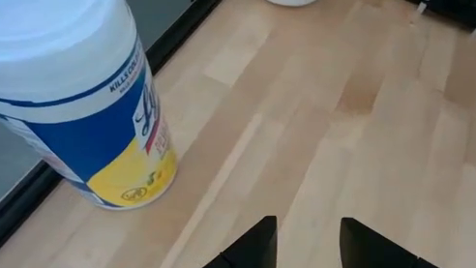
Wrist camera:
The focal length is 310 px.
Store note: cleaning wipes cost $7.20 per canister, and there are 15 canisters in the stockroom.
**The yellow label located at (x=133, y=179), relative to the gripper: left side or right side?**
Left.

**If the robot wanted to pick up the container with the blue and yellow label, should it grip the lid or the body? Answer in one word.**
Body

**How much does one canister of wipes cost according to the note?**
$7.20 per canister

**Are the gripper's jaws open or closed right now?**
They're open

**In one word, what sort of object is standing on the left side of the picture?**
Canister

